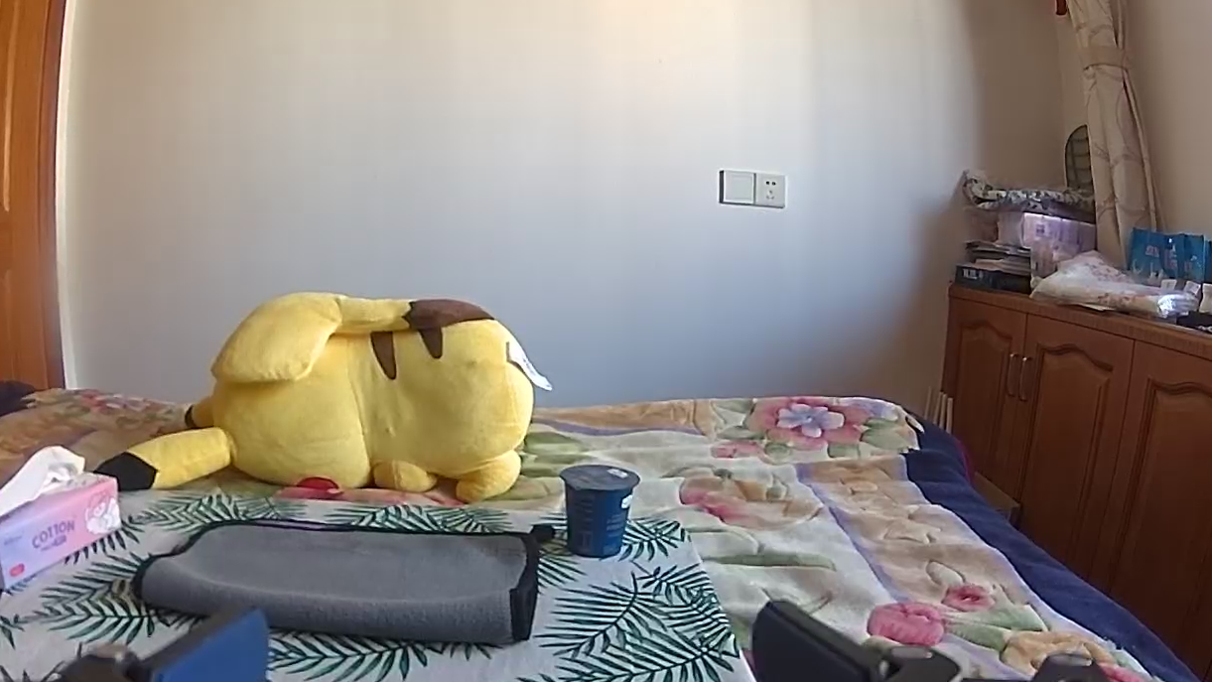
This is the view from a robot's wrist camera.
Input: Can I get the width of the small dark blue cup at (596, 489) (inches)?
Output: 2.1
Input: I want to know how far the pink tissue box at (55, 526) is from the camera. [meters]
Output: 0.540
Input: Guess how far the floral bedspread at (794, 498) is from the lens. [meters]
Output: 0.808
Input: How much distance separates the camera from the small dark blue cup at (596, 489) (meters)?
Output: 0.608
